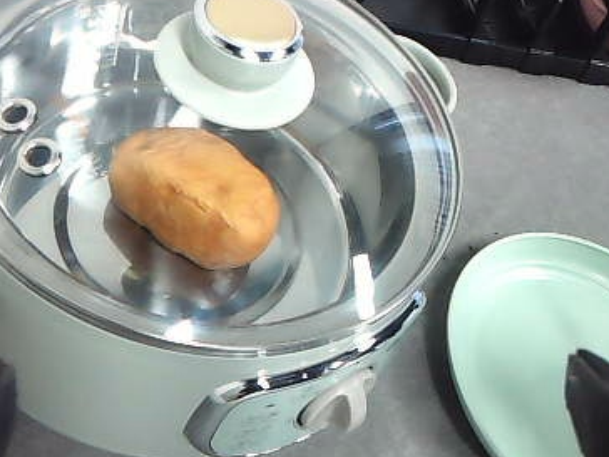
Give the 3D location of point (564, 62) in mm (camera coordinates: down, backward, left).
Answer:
(-148, -672, -231)

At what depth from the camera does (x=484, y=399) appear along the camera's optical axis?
0.47m

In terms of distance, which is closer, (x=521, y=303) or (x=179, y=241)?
(x=179, y=241)

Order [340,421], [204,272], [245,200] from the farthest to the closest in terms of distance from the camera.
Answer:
[204,272], [245,200], [340,421]

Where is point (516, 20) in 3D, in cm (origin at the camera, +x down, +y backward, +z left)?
(-19.3, -69.8, -19.6)

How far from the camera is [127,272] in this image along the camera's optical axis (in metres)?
0.41

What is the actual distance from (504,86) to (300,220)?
0.29 meters

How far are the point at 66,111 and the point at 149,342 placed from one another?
0.585 ft

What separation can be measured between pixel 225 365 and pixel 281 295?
0.460 feet

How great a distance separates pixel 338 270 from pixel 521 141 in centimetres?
26.0

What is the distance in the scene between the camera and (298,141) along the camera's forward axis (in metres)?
0.48

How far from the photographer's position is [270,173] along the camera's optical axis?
18.39 inches

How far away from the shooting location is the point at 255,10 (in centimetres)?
31.0

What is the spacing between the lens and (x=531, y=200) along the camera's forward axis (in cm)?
58.7

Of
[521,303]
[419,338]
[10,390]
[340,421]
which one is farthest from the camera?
[521,303]

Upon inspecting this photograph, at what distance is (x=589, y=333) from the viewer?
1.729 ft

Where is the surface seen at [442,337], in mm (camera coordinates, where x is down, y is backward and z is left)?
(69, -490, -88)

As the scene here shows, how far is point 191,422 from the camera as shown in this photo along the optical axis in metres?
0.33

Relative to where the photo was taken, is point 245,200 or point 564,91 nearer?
point 245,200

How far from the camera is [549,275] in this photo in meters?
0.54

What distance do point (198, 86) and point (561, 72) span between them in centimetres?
47.2

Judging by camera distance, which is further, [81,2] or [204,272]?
[204,272]

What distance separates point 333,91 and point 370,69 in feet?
0.09
